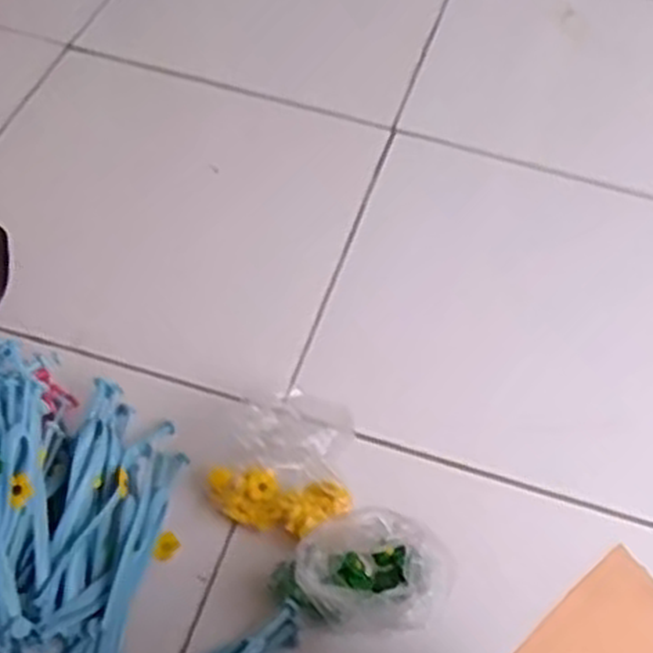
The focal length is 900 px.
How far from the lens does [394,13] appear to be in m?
1.366

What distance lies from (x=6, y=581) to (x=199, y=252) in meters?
0.418

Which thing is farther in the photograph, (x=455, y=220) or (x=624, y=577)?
(x=455, y=220)

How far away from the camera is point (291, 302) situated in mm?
865

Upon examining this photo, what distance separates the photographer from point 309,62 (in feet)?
4.371

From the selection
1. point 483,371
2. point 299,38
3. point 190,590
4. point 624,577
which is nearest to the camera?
point 624,577

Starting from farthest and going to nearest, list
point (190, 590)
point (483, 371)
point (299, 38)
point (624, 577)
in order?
1. point (299, 38)
2. point (483, 371)
3. point (190, 590)
4. point (624, 577)

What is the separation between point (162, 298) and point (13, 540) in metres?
0.354

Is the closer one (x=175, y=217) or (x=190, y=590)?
(x=190, y=590)

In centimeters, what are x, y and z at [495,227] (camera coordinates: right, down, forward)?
(17.6, -10.2, 93.3)

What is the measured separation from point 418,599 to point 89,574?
23.7 centimetres

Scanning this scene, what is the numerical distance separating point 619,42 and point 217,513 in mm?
1003

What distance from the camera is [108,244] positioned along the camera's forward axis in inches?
36.42

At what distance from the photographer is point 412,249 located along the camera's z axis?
0.902m

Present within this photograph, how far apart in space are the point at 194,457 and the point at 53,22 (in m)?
0.797

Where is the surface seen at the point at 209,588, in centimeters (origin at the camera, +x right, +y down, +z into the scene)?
(-8.8, 19.8, 67.0)

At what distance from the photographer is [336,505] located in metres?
0.690

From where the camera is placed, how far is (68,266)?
2.988 ft

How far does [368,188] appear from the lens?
0.925 m

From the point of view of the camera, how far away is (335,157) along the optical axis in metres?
0.928

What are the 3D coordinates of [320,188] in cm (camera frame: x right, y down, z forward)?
(-0.6, -13.8, 90.6)

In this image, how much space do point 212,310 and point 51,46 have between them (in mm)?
389

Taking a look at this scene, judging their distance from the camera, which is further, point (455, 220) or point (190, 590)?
point (455, 220)
